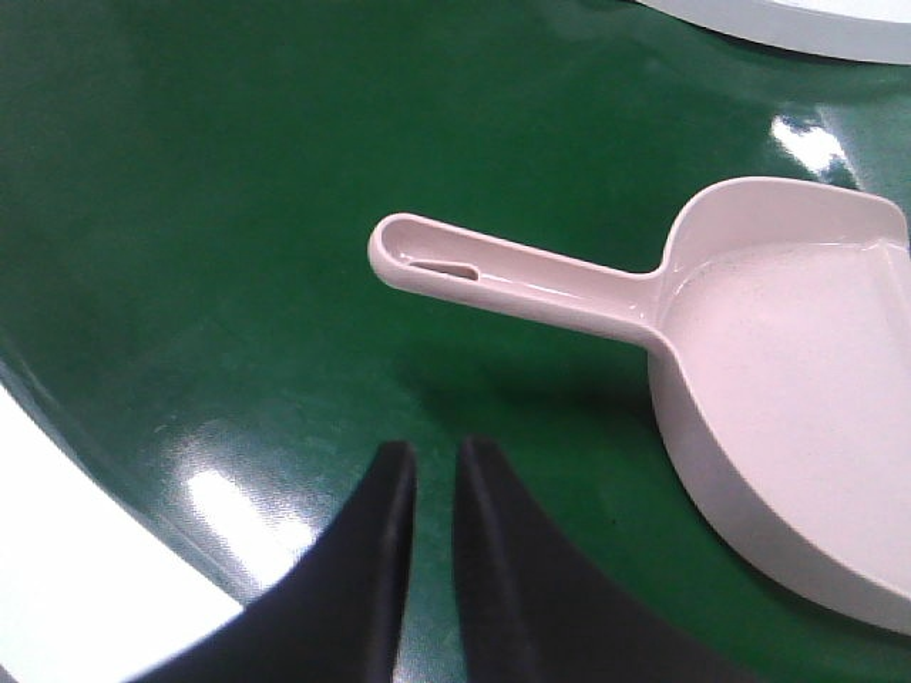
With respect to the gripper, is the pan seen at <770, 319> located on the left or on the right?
right

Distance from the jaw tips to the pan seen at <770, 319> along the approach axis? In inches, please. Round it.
9 inches

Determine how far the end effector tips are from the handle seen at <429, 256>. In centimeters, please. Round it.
16 centimeters

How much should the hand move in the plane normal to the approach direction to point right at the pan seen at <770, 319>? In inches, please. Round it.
7 inches right, then 3 inches down

